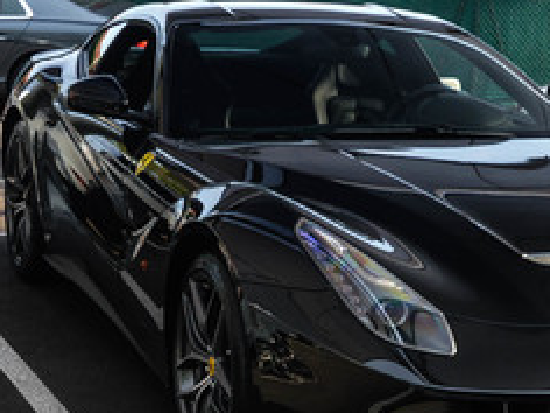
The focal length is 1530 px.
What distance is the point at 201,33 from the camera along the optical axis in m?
5.89

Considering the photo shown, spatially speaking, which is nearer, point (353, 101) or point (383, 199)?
point (383, 199)

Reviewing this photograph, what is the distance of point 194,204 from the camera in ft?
16.4

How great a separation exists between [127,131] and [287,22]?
0.79 metres

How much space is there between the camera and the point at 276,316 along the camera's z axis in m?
4.39

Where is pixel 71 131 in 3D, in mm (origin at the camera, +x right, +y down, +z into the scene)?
(-850, -309, 6491)

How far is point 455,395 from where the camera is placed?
4.04 m

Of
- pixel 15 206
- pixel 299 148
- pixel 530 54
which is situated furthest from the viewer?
pixel 530 54

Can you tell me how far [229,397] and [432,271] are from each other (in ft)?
2.37

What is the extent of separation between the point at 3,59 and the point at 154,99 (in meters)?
9.33

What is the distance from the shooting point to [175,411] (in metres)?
5.39

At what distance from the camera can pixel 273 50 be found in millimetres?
5872

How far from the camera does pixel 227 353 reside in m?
4.63

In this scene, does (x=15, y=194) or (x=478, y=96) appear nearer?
(x=478, y=96)

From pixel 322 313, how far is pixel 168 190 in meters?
1.11

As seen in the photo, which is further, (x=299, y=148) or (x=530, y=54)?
(x=530, y=54)

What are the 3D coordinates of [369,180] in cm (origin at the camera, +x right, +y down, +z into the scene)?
(30, -8, 493)

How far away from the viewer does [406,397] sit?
4080mm

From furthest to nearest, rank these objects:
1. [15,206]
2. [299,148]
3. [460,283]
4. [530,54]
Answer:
1. [530,54]
2. [15,206]
3. [299,148]
4. [460,283]

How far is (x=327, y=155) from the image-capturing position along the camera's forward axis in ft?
17.2

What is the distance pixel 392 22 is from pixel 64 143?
1.48 m

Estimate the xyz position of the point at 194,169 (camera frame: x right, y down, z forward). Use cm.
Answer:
(-27, -12, 519)

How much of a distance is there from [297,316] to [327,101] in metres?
1.55
